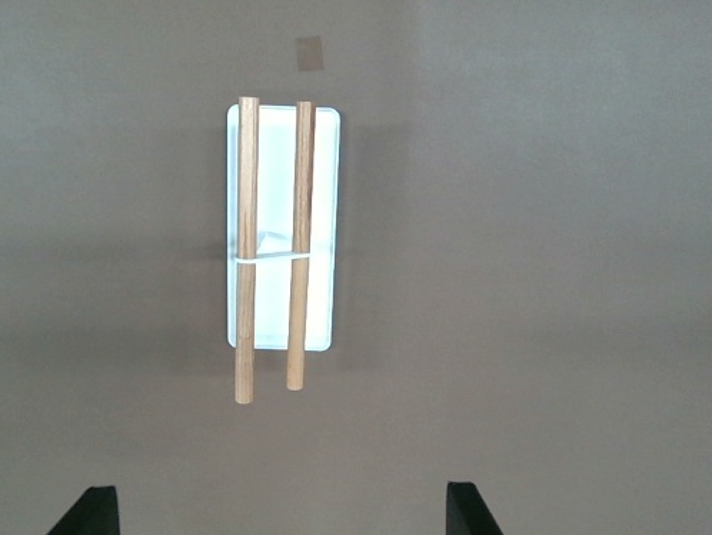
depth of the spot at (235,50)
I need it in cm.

Roughly 51.1 centimeters.

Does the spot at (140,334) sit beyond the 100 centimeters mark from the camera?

no

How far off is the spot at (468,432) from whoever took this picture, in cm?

Maybe 61.1 centimeters.

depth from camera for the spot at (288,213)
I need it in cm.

Roughly 52.3 centimeters from the viewpoint.

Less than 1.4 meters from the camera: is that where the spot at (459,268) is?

yes

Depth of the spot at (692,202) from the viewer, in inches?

Roughly 22.6 inches.

